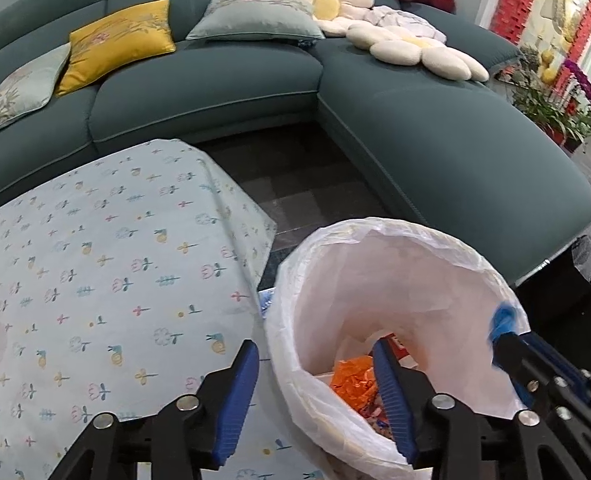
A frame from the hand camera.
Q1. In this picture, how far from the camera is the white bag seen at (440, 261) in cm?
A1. Approximately 30.5 cm

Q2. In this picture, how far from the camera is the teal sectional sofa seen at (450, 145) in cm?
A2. Approximately 53.6 cm

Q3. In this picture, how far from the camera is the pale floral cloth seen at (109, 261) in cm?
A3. Approximately 27.5 cm

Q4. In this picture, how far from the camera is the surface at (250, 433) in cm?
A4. Approximately 18.8 cm

